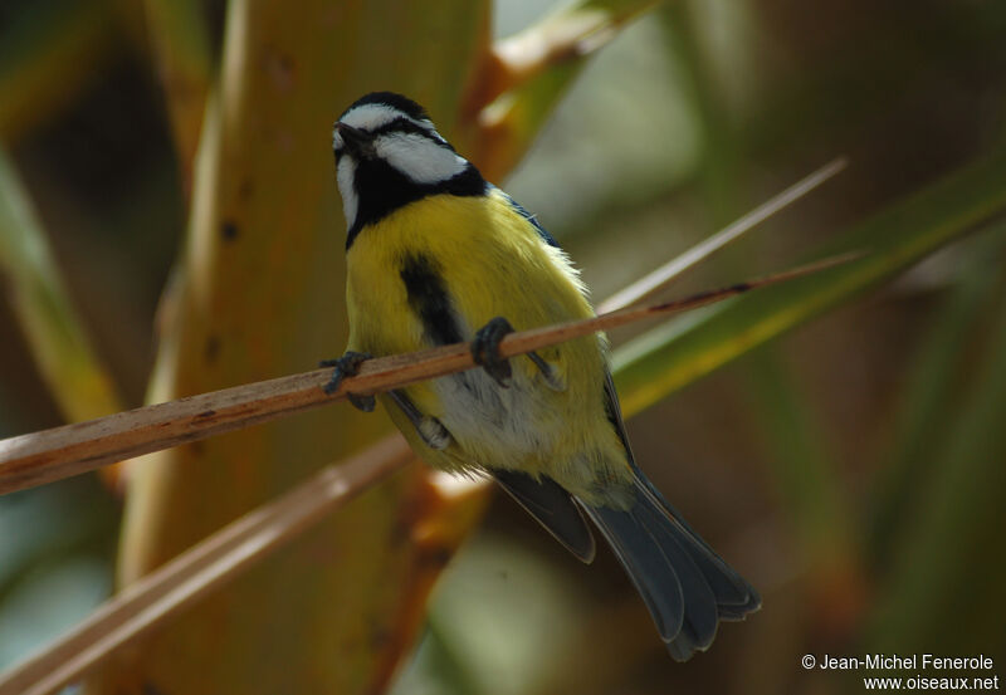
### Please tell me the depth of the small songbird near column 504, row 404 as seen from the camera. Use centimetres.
28.6 cm from the camera.

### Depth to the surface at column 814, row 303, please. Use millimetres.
I'd estimate 262 mm.

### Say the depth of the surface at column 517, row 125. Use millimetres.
Depth: 286 mm.

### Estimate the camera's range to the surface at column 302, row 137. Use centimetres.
I'd say 27.8 cm.

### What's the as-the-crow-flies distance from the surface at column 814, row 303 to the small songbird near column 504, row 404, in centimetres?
Approximately 5.7 cm.

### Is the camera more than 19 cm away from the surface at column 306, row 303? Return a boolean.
true

